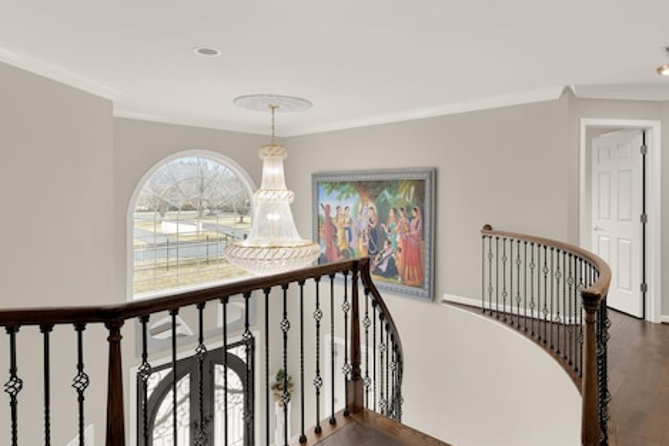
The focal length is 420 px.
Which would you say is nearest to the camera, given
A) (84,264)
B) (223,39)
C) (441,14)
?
(441,14)

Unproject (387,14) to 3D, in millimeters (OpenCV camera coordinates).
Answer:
(310, -1210, 2331)

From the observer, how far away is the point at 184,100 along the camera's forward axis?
15.5ft

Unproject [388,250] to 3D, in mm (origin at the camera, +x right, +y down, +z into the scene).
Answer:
(739, 353, 5541)

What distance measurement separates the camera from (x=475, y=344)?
4.50 m

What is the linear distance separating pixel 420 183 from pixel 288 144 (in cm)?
267

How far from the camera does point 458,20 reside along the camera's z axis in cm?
237

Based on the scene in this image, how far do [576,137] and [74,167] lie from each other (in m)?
4.68

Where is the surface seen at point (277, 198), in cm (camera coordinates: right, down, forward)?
(-54, -25, 419)

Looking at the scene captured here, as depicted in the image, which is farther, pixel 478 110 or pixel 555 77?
pixel 478 110

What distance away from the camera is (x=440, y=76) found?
3545 mm

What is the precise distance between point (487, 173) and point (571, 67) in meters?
1.47

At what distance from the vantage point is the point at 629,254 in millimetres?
4212

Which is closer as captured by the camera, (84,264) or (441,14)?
(441,14)

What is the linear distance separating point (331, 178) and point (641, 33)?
4281mm

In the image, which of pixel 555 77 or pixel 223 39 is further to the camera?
pixel 555 77

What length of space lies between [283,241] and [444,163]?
6.91 ft

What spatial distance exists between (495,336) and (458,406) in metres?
1.04

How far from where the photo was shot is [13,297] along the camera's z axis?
3432 millimetres

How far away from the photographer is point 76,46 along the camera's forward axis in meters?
3.09

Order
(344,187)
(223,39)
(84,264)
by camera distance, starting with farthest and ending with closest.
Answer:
(344,187), (84,264), (223,39)

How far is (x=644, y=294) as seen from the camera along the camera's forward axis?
13.2ft

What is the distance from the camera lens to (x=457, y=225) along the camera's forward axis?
475cm
